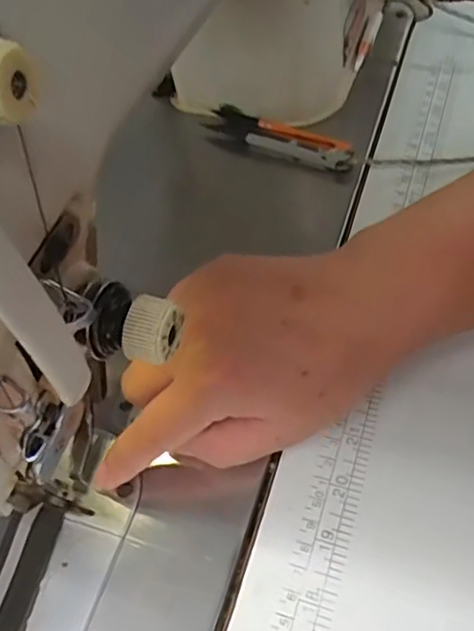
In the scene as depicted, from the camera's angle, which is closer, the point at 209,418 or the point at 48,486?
the point at 209,418

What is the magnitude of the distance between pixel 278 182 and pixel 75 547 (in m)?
0.288

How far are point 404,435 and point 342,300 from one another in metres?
0.078

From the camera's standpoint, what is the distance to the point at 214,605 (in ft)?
0.835

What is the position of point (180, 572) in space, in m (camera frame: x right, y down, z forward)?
(-0.024, 0.112, 0.263)

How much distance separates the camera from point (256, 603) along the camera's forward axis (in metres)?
0.253

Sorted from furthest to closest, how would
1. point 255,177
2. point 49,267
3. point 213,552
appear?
point 255,177 → point 213,552 → point 49,267

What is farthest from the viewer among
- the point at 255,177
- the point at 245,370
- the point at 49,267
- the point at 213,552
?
the point at 255,177

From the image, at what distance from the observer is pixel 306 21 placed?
0.341 meters

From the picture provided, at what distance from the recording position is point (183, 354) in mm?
252

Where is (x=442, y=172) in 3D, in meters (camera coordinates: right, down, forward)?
(0.124, -0.086, 0.361)

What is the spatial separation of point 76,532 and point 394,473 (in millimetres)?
147

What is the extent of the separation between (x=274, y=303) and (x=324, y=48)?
194 millimetres

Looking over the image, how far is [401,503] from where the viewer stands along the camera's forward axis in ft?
0.879

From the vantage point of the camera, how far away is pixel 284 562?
25.8 cm

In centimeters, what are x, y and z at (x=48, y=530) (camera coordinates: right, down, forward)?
(-8.6, 9.7, 27.8)

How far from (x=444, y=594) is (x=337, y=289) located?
136 millimetres

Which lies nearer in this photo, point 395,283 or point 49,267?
point 49,267

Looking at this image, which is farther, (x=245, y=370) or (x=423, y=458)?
(x=423, y=458)

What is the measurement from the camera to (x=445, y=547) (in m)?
0.258

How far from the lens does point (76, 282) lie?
18.4 centimetres

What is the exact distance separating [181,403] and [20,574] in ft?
0.364

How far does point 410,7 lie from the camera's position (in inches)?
16.70
